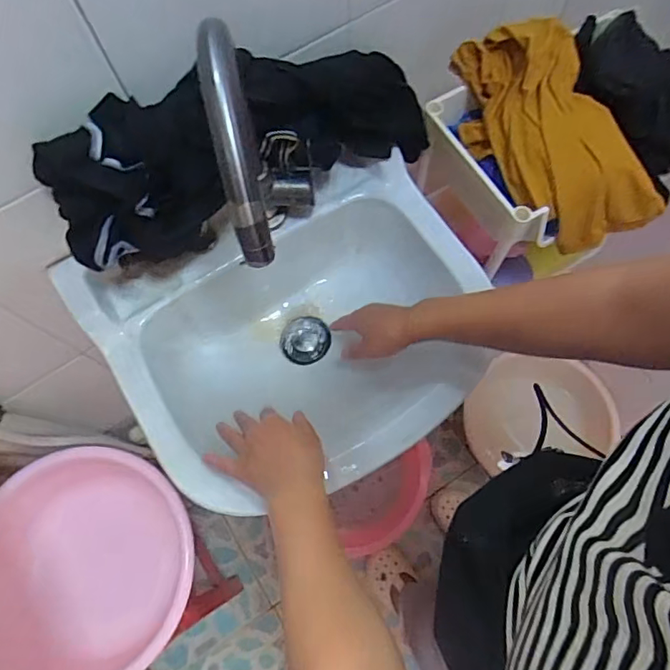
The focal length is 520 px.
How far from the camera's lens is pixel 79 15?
43.5 cm

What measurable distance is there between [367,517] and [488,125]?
38.77 inches

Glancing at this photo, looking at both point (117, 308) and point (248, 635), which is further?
point (248, 635)

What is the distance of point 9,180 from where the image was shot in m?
0.518

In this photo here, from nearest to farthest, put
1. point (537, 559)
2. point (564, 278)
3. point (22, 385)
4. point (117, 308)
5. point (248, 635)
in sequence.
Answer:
point (537, 559) < point (564, 278) < point (117, 308) < point (22, 385) < point (248, 635)

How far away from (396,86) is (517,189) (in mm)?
203

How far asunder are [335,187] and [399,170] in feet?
0.291

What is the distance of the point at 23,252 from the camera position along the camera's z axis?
0.597 meters

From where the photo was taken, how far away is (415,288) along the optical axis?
0.726m

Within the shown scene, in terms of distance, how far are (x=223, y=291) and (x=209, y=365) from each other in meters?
0.114

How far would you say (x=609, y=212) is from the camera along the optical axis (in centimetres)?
67.5

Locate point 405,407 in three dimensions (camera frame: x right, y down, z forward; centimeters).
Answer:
(8.5, 8.8, 62.5)

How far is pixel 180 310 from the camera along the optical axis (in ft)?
2.346

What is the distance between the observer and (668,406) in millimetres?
305

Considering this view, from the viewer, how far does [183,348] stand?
69.9 cm

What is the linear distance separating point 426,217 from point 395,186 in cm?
5.9

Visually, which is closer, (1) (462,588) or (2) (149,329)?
(1) (462,588)

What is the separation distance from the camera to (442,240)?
2.230 feet

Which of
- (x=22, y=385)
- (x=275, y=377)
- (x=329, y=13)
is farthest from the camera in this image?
(x=22, y=385)

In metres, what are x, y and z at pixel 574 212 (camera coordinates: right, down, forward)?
(0.311, -0.159, 0.674)

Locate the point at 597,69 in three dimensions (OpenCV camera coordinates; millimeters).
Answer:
(353, -358, 698)

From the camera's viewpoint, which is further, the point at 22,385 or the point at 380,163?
the point at 22,385

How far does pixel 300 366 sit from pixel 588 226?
1.421 feet
